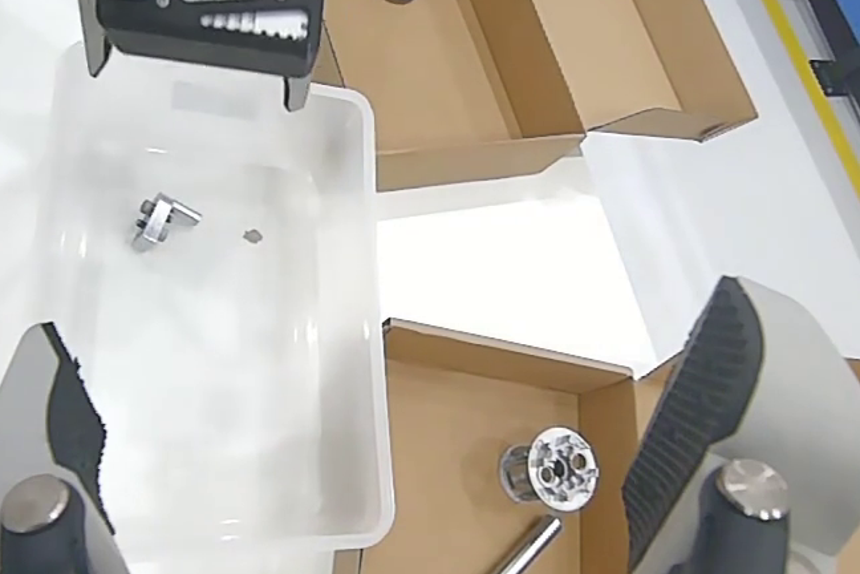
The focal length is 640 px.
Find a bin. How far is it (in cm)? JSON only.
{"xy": [361, 182], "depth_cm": 43.3}
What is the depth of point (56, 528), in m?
0.076
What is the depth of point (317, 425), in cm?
45.2
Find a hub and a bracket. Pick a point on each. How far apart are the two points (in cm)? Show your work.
Hub: at (552, 475), depth ≈ 44.6 cm
Bracket: at (165, 219), depth ≈ 44.8 cm
Offset in the image plane ≈ 32.3 cm
Depth offset = 44.8 − 44.6 = 0.2 cm
Distance = √(offset in the image plane² + depth offset²) = √(32.3² + 0.2²) = 32.3 cm
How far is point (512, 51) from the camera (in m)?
0.626
